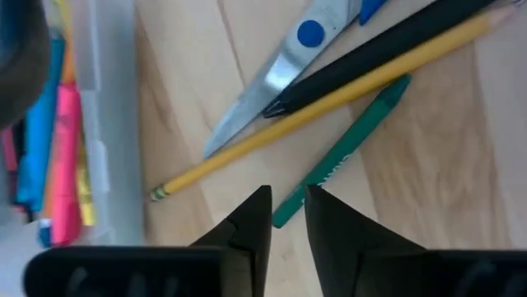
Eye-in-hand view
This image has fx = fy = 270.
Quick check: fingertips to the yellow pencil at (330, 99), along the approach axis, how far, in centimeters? Roughly 1.5 centimeters
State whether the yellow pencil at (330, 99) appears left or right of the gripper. Right
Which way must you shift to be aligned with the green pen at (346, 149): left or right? Right
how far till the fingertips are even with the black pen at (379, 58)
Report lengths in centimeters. Roughly 0.8 centimeters
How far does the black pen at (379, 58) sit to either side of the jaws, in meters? Right 0.032 meters
